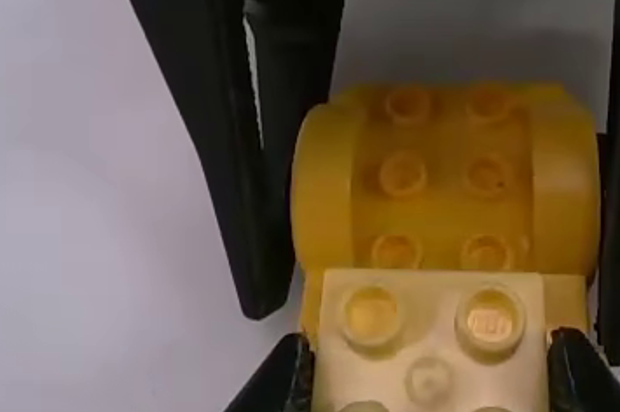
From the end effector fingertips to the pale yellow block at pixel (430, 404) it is 0.3 inches.
